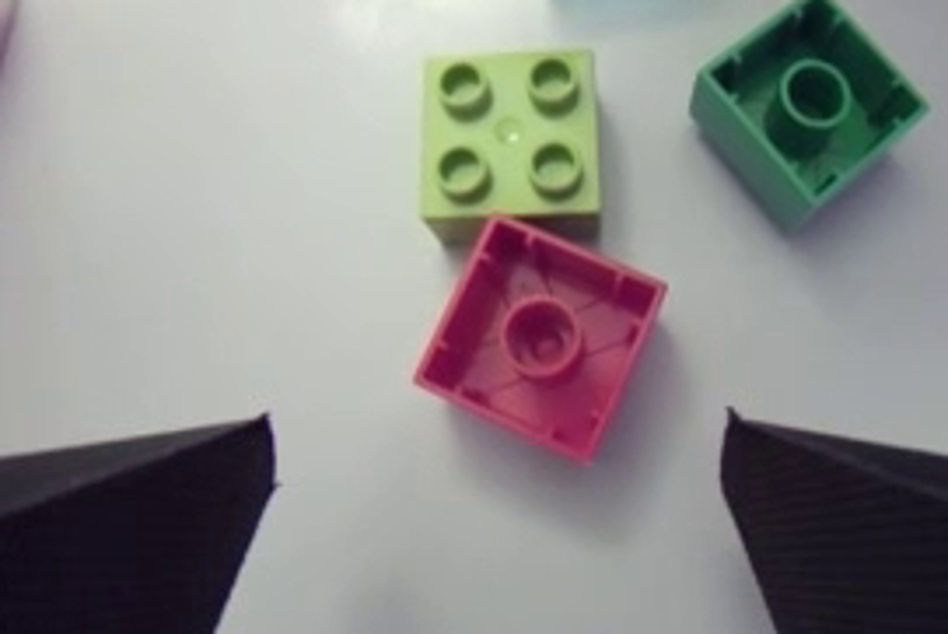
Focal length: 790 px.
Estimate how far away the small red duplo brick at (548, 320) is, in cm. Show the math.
True span ≈ 3.2 cm
Opposite edges: (500, 426), (580, 250)
Apparent span = √((580 - 500)² + (426 - 250)²) = 193 px
Distance from the camera = focal length × true span / apparent span = 790 × 3.2 / 193 = 13.1 cm
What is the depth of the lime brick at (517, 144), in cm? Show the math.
True span ≈ 3.0 cm
Opposite edges: (426, 147), (597, 142)
Apparent span = √((597 - 426)² + (147 - 142)²) = 171 px
Distance from the camera = focal length × true span / apparent span = 790 × 3.0 / 171 = 13.9 cm
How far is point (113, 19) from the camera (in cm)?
18.3
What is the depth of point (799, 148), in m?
0.137
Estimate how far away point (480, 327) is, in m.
0.135
